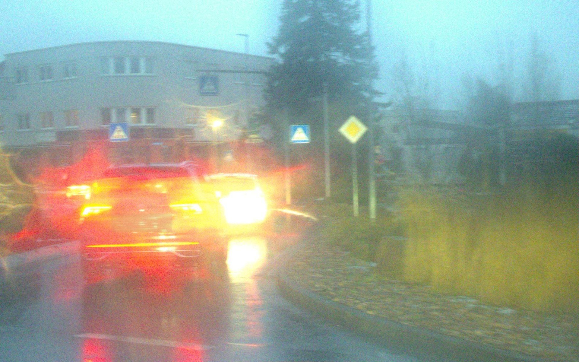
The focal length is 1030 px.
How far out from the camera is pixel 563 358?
753cm

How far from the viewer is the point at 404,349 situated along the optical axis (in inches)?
345

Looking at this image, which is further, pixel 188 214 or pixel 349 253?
pixel 349 253

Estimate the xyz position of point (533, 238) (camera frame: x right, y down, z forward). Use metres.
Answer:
(2.57, 0.64, 10.78)

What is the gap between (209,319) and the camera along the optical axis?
1312cm

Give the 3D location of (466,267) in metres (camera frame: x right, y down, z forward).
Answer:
(1.97, 0.98, 11.32)

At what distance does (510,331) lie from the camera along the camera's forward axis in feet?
28.7

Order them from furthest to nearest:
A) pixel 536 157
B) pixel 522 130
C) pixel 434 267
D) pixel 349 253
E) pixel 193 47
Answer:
pixel 193 47 → pixel 522 130 → pixel 536 157 → pixel 349 253 → pixel 434 267

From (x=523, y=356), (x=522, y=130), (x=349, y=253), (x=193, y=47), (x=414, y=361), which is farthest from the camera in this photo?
(x=193, y=47)

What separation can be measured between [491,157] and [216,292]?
13296 mm

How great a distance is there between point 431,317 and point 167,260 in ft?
14.9

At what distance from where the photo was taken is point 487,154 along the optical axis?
25119 mm

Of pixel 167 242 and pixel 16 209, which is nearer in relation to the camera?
pixel 167 242

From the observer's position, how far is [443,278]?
1117 centimetres

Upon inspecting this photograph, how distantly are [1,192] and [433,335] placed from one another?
39.1 feet

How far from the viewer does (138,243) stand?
13.2 meters

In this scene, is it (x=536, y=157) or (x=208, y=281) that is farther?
(x=536, y=157)

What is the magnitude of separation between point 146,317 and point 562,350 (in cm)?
655

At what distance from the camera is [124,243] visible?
43.3 feet

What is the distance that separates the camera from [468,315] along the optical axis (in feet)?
31.9

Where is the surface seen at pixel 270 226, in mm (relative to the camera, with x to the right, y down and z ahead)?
(-398, 1131, 24197)

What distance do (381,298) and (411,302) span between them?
1.44 ft

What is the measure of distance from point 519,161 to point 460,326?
16.7m
